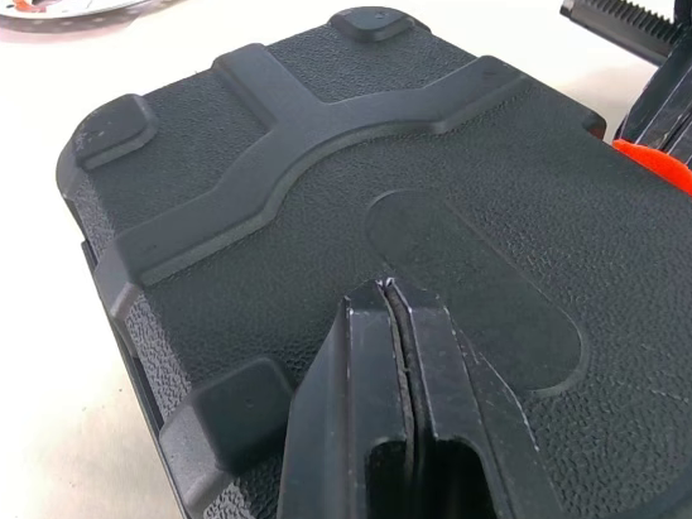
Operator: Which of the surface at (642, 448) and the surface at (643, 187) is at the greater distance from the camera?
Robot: the surface at (643, 187)
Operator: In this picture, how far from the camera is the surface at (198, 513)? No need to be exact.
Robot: 8cm
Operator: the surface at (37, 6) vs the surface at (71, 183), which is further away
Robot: the surface at (37, 6)
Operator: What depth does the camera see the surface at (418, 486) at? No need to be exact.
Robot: 7cm
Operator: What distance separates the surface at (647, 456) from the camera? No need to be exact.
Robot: 8cm
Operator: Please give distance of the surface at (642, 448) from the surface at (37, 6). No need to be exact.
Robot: 39cm
